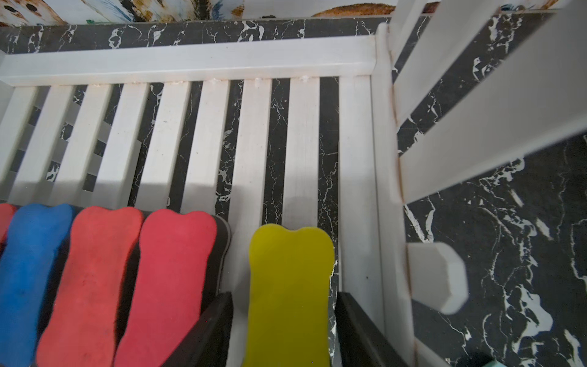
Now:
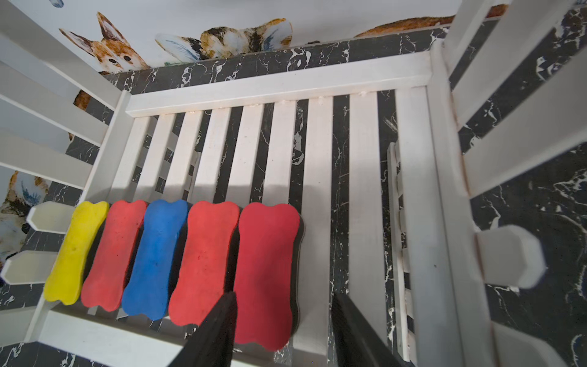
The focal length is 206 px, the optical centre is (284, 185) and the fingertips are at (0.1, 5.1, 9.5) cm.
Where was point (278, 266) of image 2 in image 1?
[187, 291]
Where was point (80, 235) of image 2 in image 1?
out of view
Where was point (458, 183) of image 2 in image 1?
[393, 189]
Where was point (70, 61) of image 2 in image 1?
out of view
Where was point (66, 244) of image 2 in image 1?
out of view
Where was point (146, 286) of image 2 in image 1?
[6, 325]
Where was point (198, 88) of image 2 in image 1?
[104, 54]
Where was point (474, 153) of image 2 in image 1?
[410, 156]
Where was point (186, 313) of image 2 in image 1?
[61, 359]
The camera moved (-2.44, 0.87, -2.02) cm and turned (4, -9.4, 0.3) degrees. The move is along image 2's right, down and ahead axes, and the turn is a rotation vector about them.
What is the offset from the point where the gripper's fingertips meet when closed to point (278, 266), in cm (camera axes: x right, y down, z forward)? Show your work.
Match in image 1: (187, 291)
Lens distortion: small
With the camera's turn undone = (187, 291) rotated by (-4, 9.4, -0.3) degrees = (223, 303)
Parallax in x = 223 − 278 = -55 px
Pixels from centre = 223 − 284 = -61 px
Depth = (focal length × move right − pixels from centre × move ahead) / parallax = (206 × (-2.44) − (-61) × (-2.02)) / (-55) = (-502.64 − 123.22) / (-55) = -625.86 / (-55) = 11.4 cm
Right of the camera ≈ -0.3 cm
Down from the camera ≈ 4.2 cm
Offset = (right, down, depth) − fingertips = (-0.3, 4.2, 11.4) − (0.1, 5.1, 9.5) = (-0.4, -0.9, 1.9) cm
Would closing now pinch that exact spot? no
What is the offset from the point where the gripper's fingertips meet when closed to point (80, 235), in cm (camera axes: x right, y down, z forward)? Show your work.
Match in image 1: out of view, so can't triangulate
Depth by eye ≈ 16.1 cm
Right of the camera ≈ -16.0 cm
Down from the camera ≈ 3.6 cm
Offset = (right, down, depth) − fingertips = (-16.0, 3.6, 16.1) − (0.1, 5.1, 9.5) = (-16.1, -1.5, 6.6) cm
Would closing now pinch that exact spot? no
